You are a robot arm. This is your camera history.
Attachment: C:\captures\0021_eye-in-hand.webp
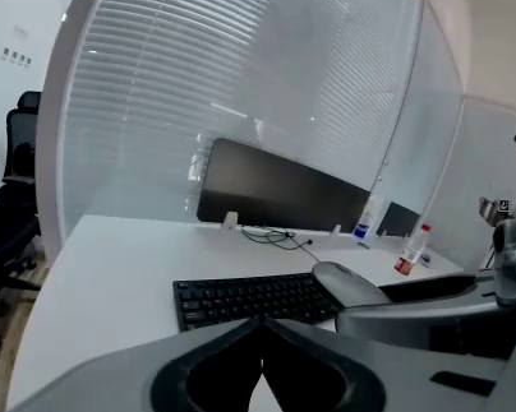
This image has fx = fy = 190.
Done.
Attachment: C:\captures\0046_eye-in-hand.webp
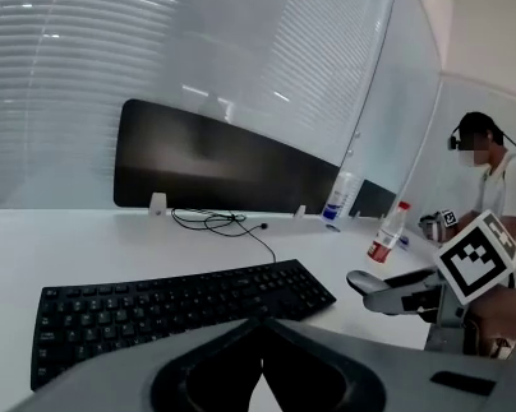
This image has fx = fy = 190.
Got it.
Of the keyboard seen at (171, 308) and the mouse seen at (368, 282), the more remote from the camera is the mouse.
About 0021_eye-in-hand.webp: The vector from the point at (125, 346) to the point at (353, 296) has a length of 26 centimeters.
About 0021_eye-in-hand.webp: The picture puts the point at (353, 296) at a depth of 13 centimeters.
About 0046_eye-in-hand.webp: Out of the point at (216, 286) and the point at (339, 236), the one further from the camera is the point at (339, 236).
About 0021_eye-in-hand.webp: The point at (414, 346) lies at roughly 7 centimeters from the camera.
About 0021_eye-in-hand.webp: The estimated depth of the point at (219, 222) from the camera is 57 centimeters.
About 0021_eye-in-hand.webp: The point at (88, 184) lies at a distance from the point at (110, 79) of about 26 centimeters.
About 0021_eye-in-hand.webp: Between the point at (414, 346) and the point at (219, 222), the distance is 54 centimeters.
